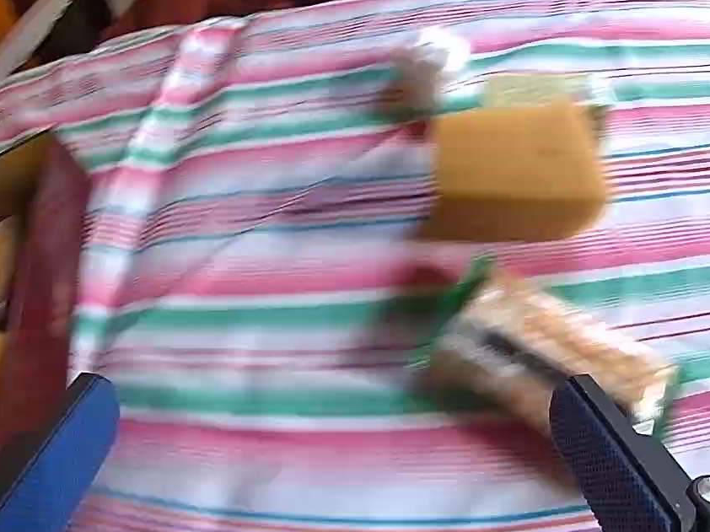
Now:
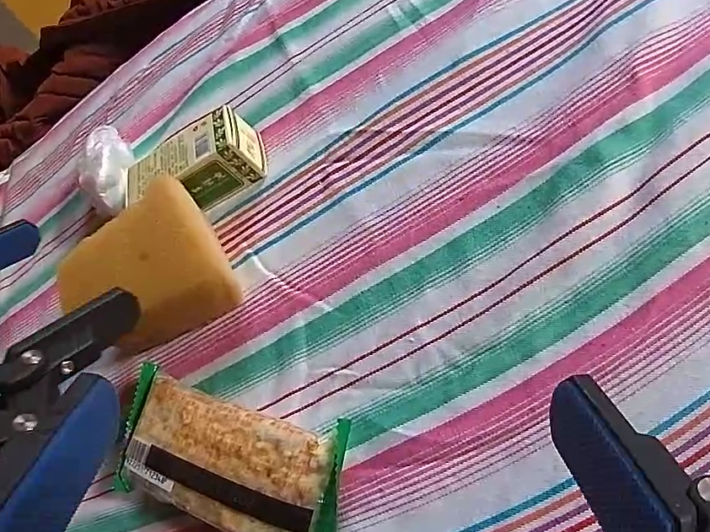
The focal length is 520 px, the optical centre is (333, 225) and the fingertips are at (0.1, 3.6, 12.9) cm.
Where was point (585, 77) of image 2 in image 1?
out of view
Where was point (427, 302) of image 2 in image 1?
out of view
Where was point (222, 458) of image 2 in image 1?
[580, 358]
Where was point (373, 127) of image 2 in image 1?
[700, 155]
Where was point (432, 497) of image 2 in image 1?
out of view
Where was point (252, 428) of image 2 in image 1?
[615, 341]
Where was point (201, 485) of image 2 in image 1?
[552, 377]
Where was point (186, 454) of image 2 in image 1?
[534, 345]
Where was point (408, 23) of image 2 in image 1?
out of view
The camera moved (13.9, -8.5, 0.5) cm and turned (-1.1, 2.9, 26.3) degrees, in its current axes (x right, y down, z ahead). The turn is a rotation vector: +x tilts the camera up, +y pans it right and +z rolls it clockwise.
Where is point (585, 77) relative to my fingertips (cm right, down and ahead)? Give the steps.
In image 1: out of view, so can't triangulate
Depth ≈ 19.9 cm
Right of the camera ≈ 10.9 cm
Down from the camera ≈ -6.4 cm
Offset = (right, down, depth) - fingertips = (10.9, -6.4, 19.9) - (0.1, 3.6, 12.9) = (10.8, -10.0, 7.0) cm
Would the fingertips close on that exact spot? no
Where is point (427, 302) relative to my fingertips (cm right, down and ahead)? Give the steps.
In image 1: out of view, so can't triangulate
Depth ≈ 19.4 cm
Right of the camera = (x - centre x) * depth / focal length = (427 - 333) * 19.4 / 520 = 3.5 cm
Down from the camera = (y - centre y) * depth / focal length = (302 - 225) * 19.4 / 520 = 2.9 cm
Offset = (right, down, depth) - fingertips = (3.5, 2.9, 19.4) - (0.1, 3.6, 12.9) = (3.4, -0.7, 6.5) cm
Would the fingertips close on that exact spot? no
